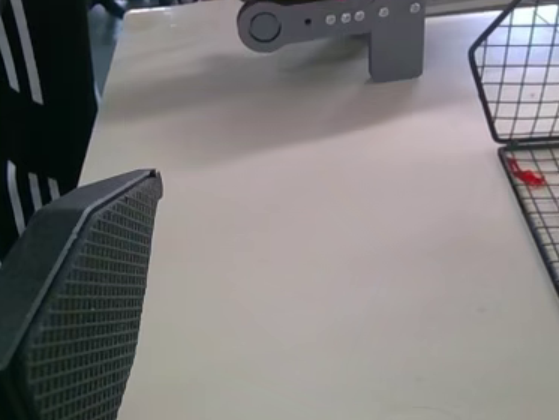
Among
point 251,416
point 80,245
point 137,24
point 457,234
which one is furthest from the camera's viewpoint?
point 137,24

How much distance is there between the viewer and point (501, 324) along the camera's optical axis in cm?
26.4

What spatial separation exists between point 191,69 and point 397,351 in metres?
0.314

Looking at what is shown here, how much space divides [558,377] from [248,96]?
0.943 feet

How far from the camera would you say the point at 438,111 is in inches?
15.57

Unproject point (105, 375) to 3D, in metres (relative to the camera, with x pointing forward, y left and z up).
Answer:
(0.077, 0.022, -0.021)

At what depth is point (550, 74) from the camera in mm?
415

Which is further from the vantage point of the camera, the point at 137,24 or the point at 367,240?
the point at 137,24

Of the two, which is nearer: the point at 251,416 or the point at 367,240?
the point at 251,416

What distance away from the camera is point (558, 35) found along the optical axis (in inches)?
18.17

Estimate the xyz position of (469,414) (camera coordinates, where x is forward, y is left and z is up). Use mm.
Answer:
(236, -75, -80)

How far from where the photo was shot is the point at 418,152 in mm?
365

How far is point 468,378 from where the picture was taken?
0.810ft

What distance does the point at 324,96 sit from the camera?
0.429 m

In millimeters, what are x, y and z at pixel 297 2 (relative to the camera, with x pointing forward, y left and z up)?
(408, -13, 147)

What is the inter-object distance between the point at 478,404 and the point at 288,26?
0.929 feet

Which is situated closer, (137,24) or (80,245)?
(80,245)

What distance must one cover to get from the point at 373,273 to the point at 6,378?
0.818 ft

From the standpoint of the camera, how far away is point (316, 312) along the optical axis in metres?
0.283

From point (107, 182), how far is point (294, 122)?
0.324m

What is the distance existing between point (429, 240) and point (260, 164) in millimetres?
123

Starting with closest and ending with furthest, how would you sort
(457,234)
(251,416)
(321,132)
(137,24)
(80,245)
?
(80,245), (251,416), (457,234), (321,132), (137,24)

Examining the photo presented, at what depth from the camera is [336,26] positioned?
1.378 ft
